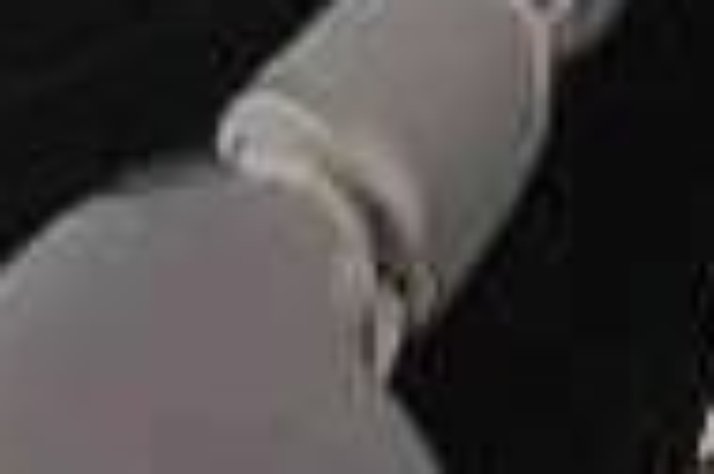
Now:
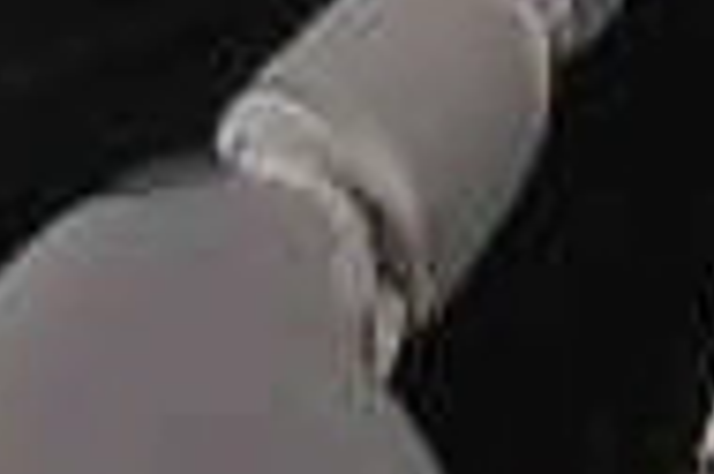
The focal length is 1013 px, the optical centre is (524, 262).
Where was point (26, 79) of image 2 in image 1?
[47, 87]
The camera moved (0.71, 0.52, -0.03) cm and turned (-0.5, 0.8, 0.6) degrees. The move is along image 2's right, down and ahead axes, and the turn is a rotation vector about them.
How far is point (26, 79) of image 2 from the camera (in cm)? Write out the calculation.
Match in image 1: (47, 87)
Lens distortion: too large to triangulate
Estimated depth ≈ 127.1 cm
